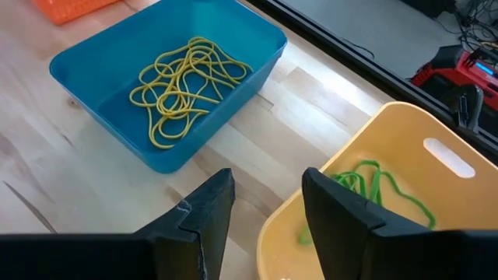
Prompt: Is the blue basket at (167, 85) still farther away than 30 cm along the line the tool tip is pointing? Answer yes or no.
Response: no

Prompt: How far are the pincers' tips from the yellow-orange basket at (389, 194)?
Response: Estimated at 212 mm.

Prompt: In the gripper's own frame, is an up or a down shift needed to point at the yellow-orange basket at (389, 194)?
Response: It's down.

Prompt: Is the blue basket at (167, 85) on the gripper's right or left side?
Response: Easy: left.

